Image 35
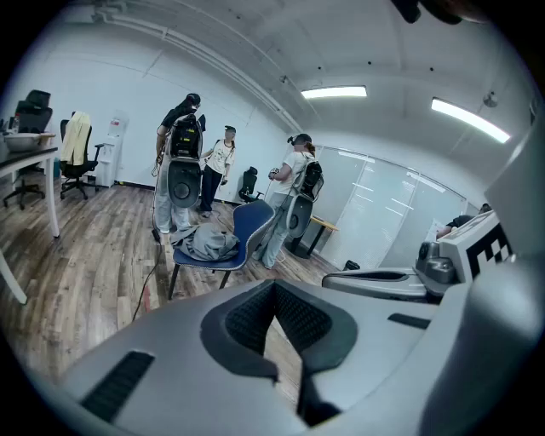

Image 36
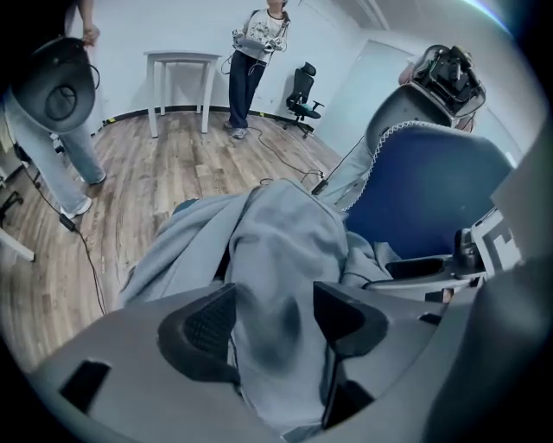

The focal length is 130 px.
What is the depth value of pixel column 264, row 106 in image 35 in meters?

2.62 m.

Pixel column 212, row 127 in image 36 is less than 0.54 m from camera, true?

No.

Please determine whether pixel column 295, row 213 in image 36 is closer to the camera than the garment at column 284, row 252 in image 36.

No.

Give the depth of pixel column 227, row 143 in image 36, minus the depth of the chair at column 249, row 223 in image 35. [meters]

0.23 m.

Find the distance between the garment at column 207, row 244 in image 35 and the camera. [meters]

0.66 m.

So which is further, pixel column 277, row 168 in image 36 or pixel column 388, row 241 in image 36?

Pixel column 277, row 168 in image 36.

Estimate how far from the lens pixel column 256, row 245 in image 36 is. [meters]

0.13 m.

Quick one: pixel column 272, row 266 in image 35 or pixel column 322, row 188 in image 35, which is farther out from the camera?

Pixel column 322, row 188 in image 35.

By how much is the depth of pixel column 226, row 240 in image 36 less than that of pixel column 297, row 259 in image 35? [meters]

1.88 m.

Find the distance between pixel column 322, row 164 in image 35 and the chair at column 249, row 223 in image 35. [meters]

2.61 m.

